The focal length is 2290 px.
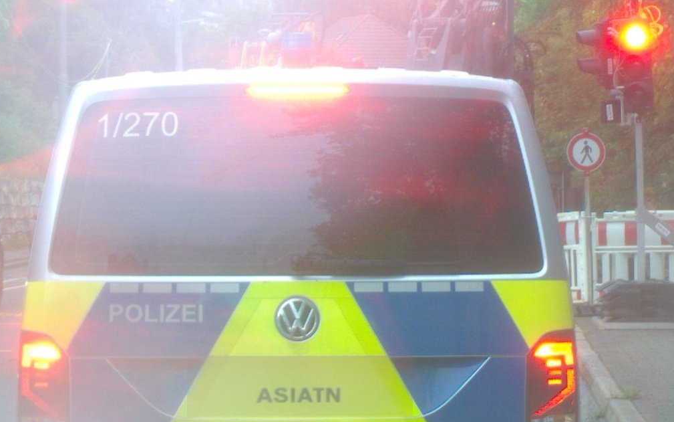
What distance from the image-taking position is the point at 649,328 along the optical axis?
72.7ft

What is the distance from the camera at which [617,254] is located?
79.4 ft

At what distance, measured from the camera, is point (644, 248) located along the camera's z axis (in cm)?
2435

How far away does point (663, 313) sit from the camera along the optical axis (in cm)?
2225

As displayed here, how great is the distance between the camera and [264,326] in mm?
7002

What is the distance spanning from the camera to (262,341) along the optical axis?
23.1 ft

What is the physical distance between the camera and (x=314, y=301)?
22.9 ft
